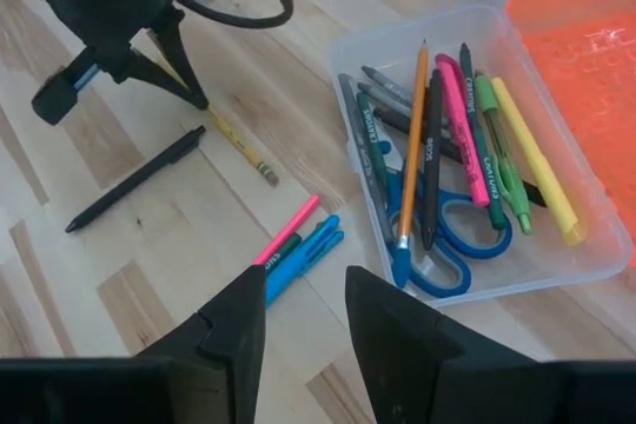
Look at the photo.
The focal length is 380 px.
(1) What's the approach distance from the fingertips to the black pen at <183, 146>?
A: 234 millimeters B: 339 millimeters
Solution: A
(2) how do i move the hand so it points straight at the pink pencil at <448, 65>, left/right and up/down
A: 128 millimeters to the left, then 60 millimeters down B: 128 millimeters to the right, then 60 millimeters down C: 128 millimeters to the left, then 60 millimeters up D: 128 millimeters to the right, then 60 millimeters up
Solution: D
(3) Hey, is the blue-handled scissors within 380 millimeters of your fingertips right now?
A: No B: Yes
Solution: B
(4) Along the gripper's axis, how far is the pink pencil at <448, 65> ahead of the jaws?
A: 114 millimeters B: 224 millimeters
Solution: B
